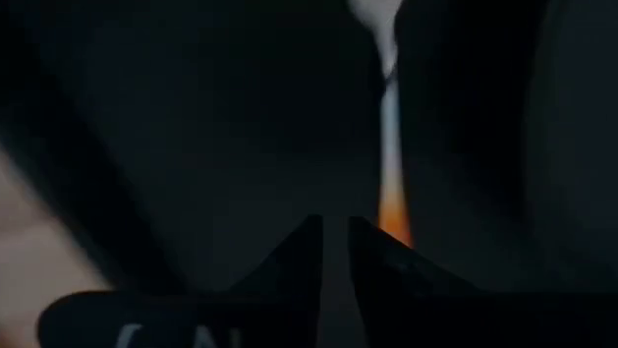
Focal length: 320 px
Operator: quick q: the fork seen at (388, 163) under 0.07 metres from the cam?
Robot: No.
Operator: What distance is the spot at pixel (409, 62) from the camera at? Reply in plain English.
Robot: The spot at pixel (409, 62) lies at roughly 0.124 metres from the camera.
Operator: Tell me how far into the scene the spot at pixel (341, 166) sits, measured from the camera. Reply in plain English.
Robot: The spot at pixel (341, 166) has a depth from the camera of 0.150 metres.
Operator: Where along the depth axis is the spot at pixel (420, 92), counting from the camera? Reply in plain English.
Robot: The z-distance from the camera to the spot at pixel (420, 92) is 0.129 metres.
Operator: Measure how far the spot at pixel (409, 62) and the fork seen at (388, 163) are from each other. Reply in plain English.
Robot: Measured point to point, the spot at pixel (409, 62) and the fork seen at (388, 163) are 0.045 metres apart.
Operator: How far away does the spot at pixel (318, 28) sit from the point where this was shot? Reply in plain English.
Robot: The spot at pixel (318, 28) is at a depth of 0.121 metres.
Operator: What's the range from the camera to the spot at pixel (35, 150)? Reply in plain English.
Robot: From the viewpoint of this photo, the spot at pixel (35, 150) is 0.124 metres away.
Operator: Which sits closer to the camera, the spot at pixel (120, 55) or the spot at pixel (445, 220), in this frame? Reply in plain English.
Robot: Between the spot at pixel (120, 55) and the spot at pixel (445, 220), the lens is nearest to the spot at pixel (120, 55).
